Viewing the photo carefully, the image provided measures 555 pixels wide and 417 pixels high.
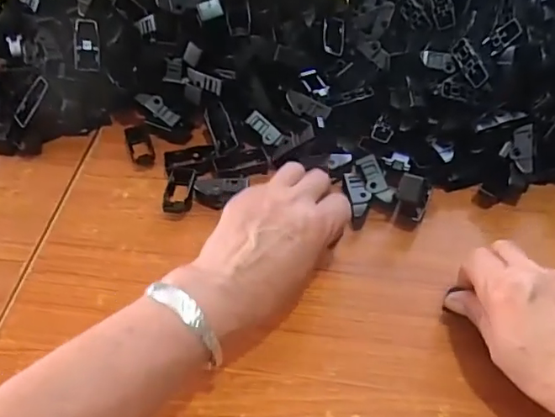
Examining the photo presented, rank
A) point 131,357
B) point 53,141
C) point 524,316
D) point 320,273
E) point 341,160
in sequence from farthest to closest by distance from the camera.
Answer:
1. point 53,141
2. point 341,160
3. point 320,273
4. point 524,316
5. point 131,357

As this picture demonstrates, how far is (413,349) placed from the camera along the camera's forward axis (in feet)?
1.269

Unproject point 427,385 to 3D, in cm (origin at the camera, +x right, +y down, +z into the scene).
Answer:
(10.6, 12.5, 36.8)

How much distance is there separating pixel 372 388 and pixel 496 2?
0.362m

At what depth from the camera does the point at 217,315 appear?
0.327m

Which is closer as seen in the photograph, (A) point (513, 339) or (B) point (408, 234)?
(A) point (513, 339)

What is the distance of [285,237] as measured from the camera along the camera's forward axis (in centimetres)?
35.0

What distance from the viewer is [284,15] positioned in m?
0.544

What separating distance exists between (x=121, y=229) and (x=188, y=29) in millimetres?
200

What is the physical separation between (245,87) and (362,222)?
0.590 ft

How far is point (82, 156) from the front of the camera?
0.519 m

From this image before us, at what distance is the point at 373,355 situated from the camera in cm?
38.4

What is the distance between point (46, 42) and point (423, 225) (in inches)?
16.31

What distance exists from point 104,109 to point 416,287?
355mm

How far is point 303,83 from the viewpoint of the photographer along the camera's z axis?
0.516 m

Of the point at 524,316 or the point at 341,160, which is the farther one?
the point at 341,160

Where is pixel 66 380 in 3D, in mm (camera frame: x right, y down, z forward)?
(-106, 86, 263)

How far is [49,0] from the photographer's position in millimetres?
545

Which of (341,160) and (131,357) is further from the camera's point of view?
(341,160)

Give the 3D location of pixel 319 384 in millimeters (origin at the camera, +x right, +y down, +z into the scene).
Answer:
(30, 125, 370)

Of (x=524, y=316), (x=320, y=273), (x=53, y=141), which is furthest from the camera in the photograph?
(x=53, y=141)

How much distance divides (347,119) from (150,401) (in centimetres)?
32.6

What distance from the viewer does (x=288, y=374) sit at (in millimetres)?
375
